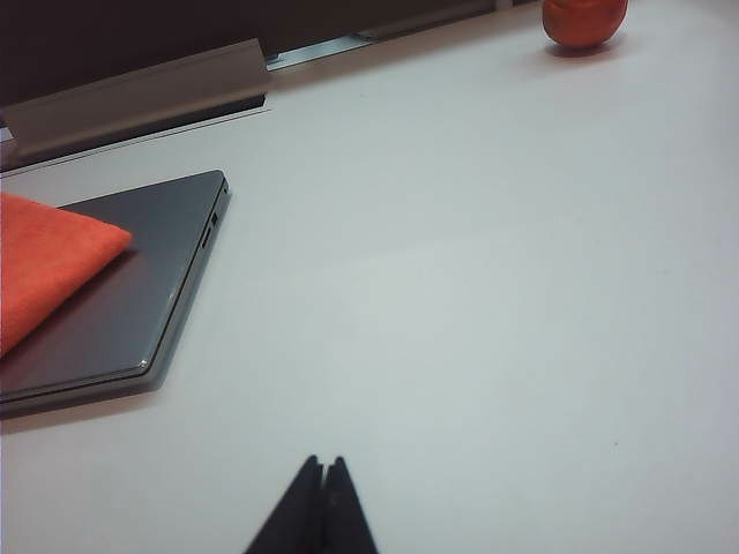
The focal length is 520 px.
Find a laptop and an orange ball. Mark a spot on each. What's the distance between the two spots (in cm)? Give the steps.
Laptop: pixel (104, 346), depth ≈ 30.0 cm
Orange ball: pixel (579, 23), depth ≈ 49.5 cm
Gap across the image ≈ 44.2 cm
Depth gap = 49.5 - 30.0 = 19.5 cm
Total distance = √(gap across the image² + depth gap²) = √(44.2² + 19.5²) = 48.3 cm
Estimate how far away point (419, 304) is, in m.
0.30
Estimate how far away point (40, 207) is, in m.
0.41
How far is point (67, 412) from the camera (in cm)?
29.4
